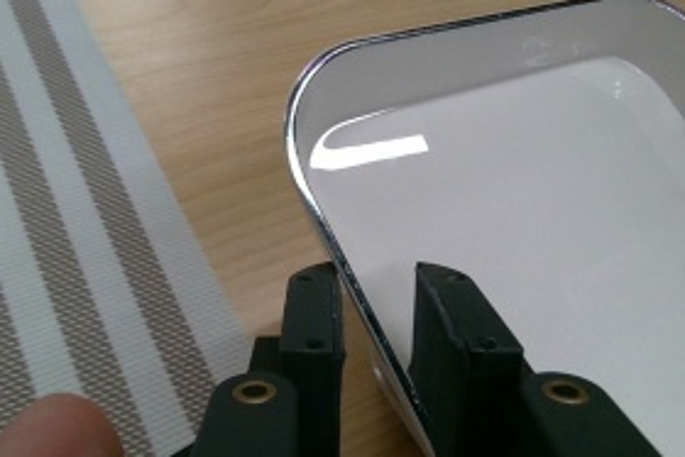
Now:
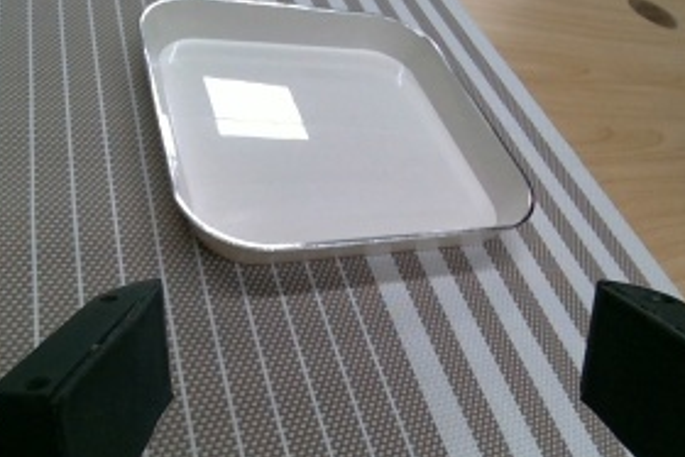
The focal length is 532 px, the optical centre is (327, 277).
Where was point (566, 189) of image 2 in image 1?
[58, 97]
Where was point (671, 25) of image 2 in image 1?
out of view
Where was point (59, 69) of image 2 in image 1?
out of view
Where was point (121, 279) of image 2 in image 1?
out of view
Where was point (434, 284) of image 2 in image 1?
out of view
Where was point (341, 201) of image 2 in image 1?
out of view
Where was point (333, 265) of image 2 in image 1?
out of view
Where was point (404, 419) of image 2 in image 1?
out of view
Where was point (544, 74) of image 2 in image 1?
out of view
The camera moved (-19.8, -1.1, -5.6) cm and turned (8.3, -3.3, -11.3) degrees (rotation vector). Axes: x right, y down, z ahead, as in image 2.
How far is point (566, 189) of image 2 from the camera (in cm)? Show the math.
Match in image 1: (58, 97)
Lens distortion: small
Without the rotation = (58, 97) rotated by (-8.3, 3.3, 11.3) degrees = (136, 140)
Parallax in x = 136 - 566 = -430 px
Pixels from centre = 136 - 327 = -191 px
Depth = (focal length × move right - pixels from centre × move ahead) / parallax = (532 × (-19.8) - (-191) × (-5.6)) / (-430) = (-10533.6 - 1069.6) / (-430) = -11603.2 / (-430) = 27.0 cm
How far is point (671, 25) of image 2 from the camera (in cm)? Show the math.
Match in image 1: out of view, so can't triangulate
Depth by eye ≈ 45.7 cm
